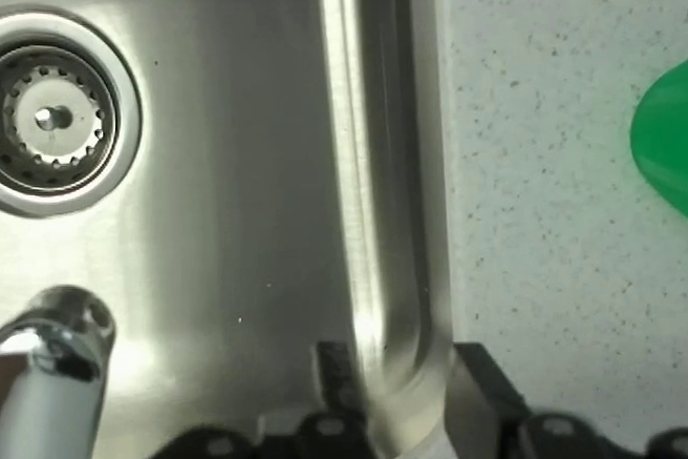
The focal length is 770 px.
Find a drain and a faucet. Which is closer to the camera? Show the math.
Drain: at (34, 89), depth ≈ 45.4 cm
Faucet: at (47, 352), depth ≈ 15.7 cm
Compare the depths: 15.7 < 45.4
Closer to the camera: faucet
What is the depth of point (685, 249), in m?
0.298
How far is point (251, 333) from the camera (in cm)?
47.1
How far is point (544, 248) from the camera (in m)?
0.299
